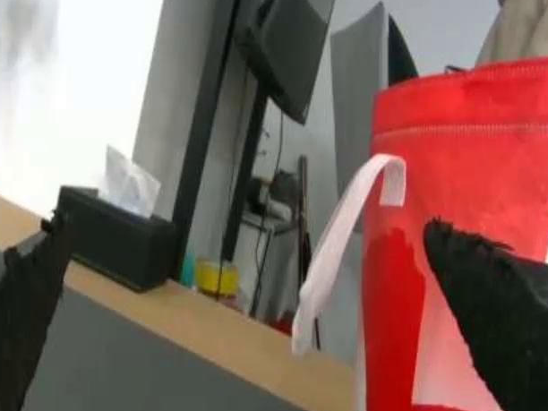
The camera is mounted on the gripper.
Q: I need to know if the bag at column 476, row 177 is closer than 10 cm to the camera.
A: no
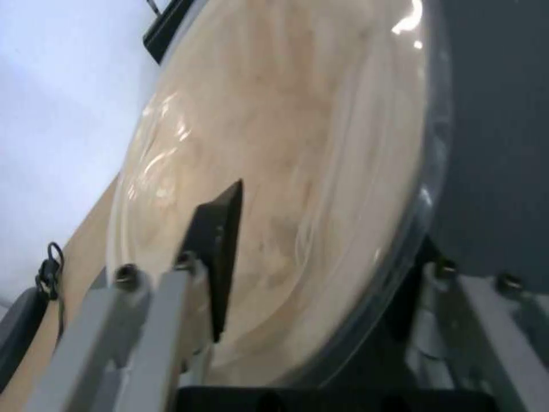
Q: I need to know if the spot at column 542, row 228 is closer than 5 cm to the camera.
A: no
